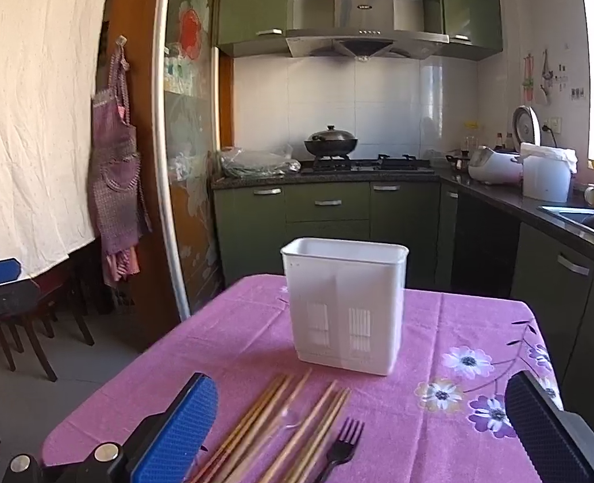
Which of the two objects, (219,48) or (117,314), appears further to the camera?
(117,314)

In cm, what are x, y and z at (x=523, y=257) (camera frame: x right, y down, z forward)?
(71.8, 3.6, 96.8)

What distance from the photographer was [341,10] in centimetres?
181.3

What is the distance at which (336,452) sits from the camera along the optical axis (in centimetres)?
30.1

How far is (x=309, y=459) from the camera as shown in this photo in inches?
11.70

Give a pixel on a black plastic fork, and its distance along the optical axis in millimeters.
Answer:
(322, 476), 274 millimeters

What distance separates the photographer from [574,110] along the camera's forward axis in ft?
4.026

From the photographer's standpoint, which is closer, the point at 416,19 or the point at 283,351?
the point at 283,351

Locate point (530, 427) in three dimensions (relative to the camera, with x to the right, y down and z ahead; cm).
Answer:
(6.5, 5.3, 7.4)

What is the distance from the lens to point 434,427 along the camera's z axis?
0.314 metres

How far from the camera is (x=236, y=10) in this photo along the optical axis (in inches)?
70.37

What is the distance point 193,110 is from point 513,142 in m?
1.791

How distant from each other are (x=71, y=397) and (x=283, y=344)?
1.546 metres

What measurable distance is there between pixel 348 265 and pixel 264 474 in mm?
234

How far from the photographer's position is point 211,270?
77.47 inches

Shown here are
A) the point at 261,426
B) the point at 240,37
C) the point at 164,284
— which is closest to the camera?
the point at 261,426

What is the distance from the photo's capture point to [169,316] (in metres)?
1.559

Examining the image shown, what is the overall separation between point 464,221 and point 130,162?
149.1 centimetres

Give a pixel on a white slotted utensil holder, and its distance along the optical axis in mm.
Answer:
(344, 302), 399 mm
